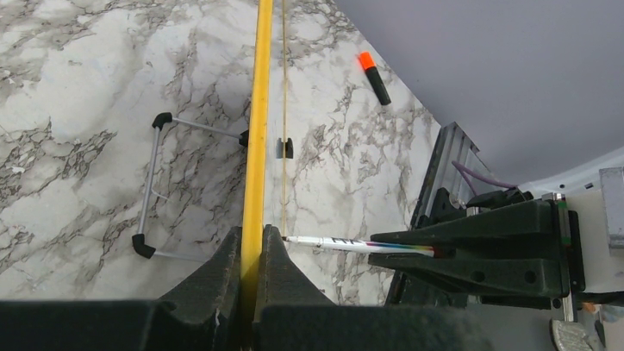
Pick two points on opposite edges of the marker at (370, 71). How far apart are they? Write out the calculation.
Real size ≈ 10.8 cm
Opposite edges: (362, 52), (386, 104)
Size in the image = √((386 − 362)² + (104 − 52)²) = 57 px
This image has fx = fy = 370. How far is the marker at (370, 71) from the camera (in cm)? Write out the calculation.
Distance = focal length × real size ÷ size in the image = 370 × 10.8 ÷ 57 = 70.1 cm
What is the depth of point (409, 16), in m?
0.714
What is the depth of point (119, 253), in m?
0.326
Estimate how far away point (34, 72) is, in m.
0.343
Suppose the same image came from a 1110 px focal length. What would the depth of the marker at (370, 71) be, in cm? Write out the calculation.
Distance = focal length × real size ÷ size in the image = 1110 × 10.8 ÷ 57 = 210.3 cm
